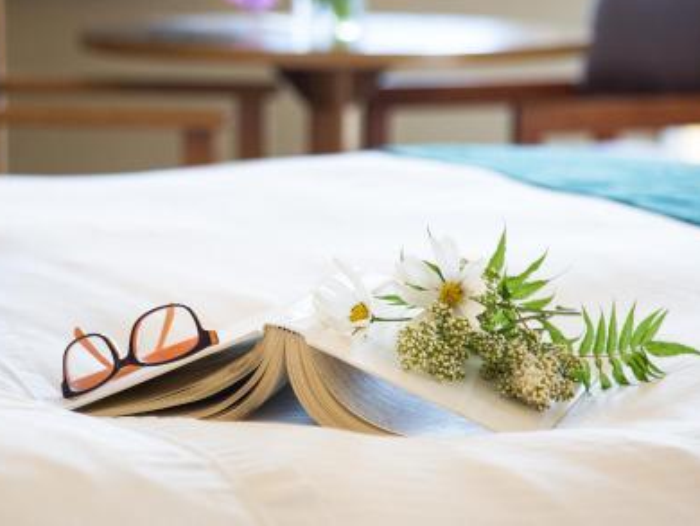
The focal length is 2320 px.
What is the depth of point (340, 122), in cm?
470.9
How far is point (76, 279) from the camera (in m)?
2.25
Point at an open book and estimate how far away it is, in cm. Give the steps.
Position in the image: (315, 381)
Edges: (70, 399), (577, 399)
Size in pixels = 577 - 70 = 507 px
Actual size: about 40.9 cm
Distance = focal length * actual size / size in pixels = 2320 * 40.9 / 507 = 187.2 cm
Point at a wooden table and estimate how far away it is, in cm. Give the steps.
Position in the image: (327, 60)
Edges: (90, 49), (582, 49)
Size in pixels = 582 - 90 = 492 px
Actual size: about 98.6 cm
Distance = focal length * actual size / size in pixels = 2320 * 98.6 / 492 = 464.9 cm
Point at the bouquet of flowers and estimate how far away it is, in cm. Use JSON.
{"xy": [498, 327], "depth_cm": 183.9}
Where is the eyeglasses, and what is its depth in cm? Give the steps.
Position in the image: (144, 349)
Edges: (63, 374), (214, 331)
Size in pixels = sqrt((214 - 63)^2 + (374 - 331)^2) = 157 px
Actual size: about 13.5 cm
Distance = focal length * actual size / size in pixels = 2320 * 13.5 / 157 = 199.5 cm
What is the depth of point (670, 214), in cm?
254.9
